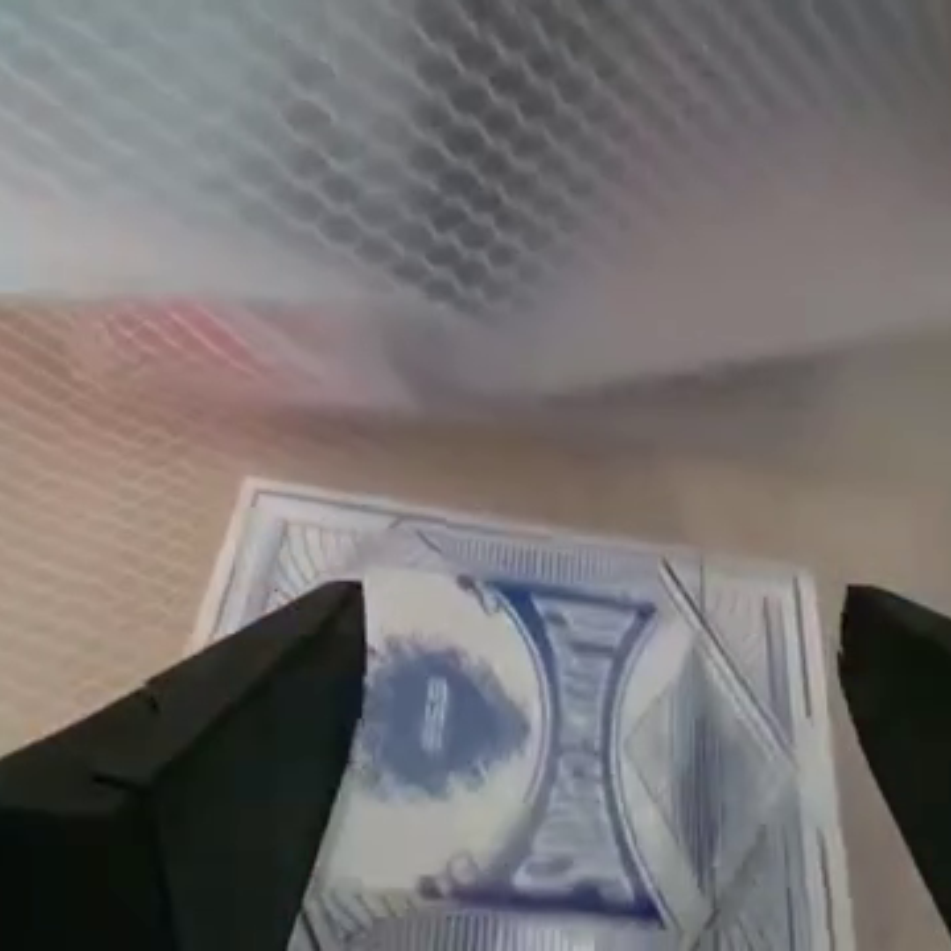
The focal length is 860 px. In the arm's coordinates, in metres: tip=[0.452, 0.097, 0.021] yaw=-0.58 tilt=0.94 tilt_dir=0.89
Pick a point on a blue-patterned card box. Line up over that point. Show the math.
Blue-patterned card box: pixel (587, 807)
Spot straight below the gripper: (561, 701)
Error right in the picture ≈ 0.005 m
Error up in the picture ≈ -0.016 m
Picture right, in the arm's axes = (cos(yaw), sin(yaw)) = (cos(-0.58), sin(-0.58)) = (0.836, -0.548)
Picture up, in the arm's axes = (-sin(yaw), cos(yaw)) = (0.548, 0.836)
Move = error right · picture right + error up · picture up = 0.005 · (0.836, -0.548) + (-0.016) · (0.548, 0.836) = (-0.005, -0.016) m
New position = tip + move = (0.452, 0.097) + (-0.005, -0.016) = (0.447, 0.081) m
Distance to move = √((-0.005)² + (-0.016)²) = 0.017 m
Already lined up (within 0.02 m)? 0.017 < 0.02, so yes
